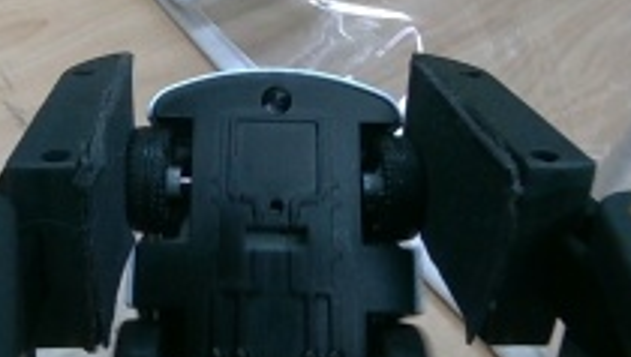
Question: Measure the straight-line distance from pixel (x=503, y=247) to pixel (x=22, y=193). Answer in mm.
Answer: 57 millimeters

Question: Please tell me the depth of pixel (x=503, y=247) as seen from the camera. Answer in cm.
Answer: 8.1 centimeters

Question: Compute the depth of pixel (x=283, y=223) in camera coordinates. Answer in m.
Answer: 0.097 meters

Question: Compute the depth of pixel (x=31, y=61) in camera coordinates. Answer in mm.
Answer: 211 millimeters

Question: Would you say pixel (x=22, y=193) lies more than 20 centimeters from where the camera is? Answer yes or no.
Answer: no

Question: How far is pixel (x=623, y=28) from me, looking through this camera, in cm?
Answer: 26.7 centimeters

